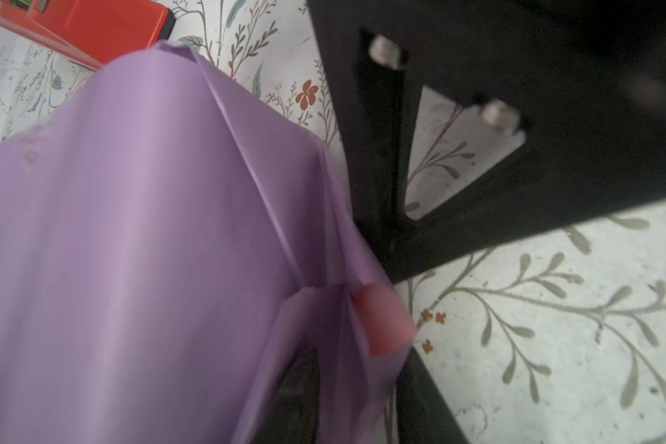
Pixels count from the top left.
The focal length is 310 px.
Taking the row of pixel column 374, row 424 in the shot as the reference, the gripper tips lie above it.
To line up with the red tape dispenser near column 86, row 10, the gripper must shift left.
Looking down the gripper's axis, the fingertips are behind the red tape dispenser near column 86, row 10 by 16.7 centimetres.
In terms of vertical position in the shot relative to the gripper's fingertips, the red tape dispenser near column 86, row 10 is further up.
